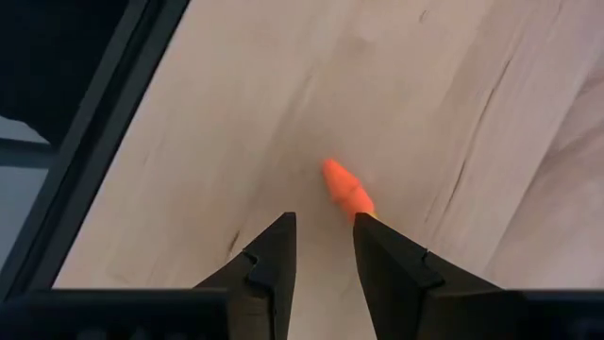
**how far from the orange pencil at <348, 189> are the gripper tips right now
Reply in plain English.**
The separation between the fingertips and the orange pencil at <348, 189> measures 0.6 in.

